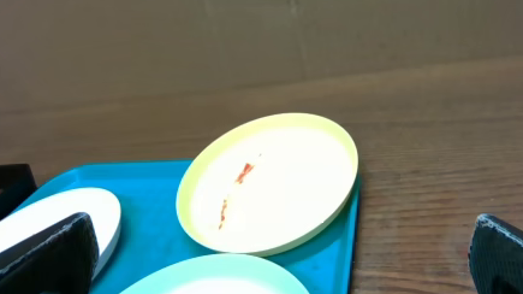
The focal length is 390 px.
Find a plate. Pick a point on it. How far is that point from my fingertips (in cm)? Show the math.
Where the fingertips would meet: at (280, 234), depth ≈ 9.5 cm
Plate: at (267, 182), depth ≈ 40.2 cm
Ahead = object depth - fingertip depth = 40.2 - 9.5 = 30.7 cm
Right of the fingertips ≈ -1.4 cm
Down from the fingertips ≈ 5.9 cm
Straight-line distance = √(ahead² + right² + down²) = √(30.7² + (-1.4)² + 5.9²) = 31.3 cm
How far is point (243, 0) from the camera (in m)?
0.62
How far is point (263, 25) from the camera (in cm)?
63.5
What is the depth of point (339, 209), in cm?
33.0
